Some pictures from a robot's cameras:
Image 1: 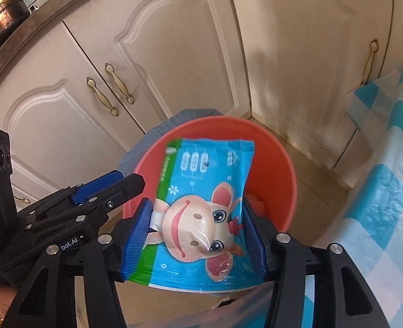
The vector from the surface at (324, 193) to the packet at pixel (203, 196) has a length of 678 mm.
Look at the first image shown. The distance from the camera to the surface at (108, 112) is 424 mm.
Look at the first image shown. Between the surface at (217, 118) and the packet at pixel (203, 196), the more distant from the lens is the surface at (217, 118).
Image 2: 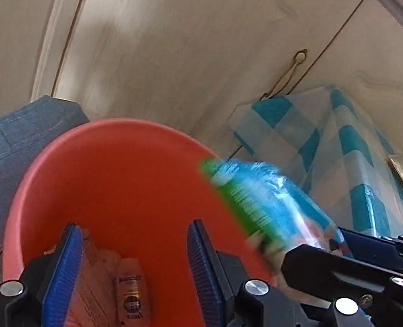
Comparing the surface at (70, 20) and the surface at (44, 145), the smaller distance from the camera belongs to the surface at (44, 145).
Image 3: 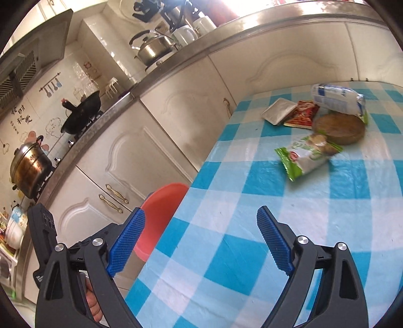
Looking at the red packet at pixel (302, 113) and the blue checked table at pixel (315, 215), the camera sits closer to the blue checked table.
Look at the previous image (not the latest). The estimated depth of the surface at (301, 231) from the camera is 143 mm.
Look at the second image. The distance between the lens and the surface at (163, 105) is 607 mm.
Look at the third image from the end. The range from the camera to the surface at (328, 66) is 318 mm.
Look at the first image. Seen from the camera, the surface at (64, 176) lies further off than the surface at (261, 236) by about 365 mm.
